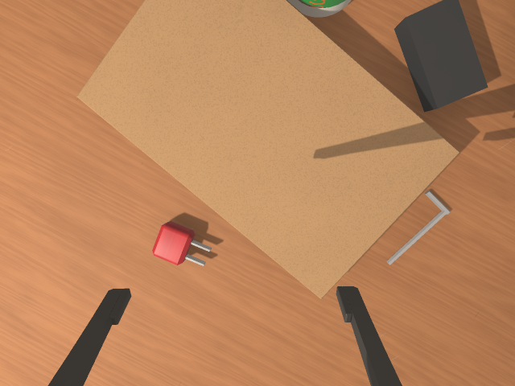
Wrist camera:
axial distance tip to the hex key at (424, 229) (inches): 4
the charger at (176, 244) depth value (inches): 9
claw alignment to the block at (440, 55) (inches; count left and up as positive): [-5, 3]
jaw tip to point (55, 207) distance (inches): 8
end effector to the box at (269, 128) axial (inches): 4
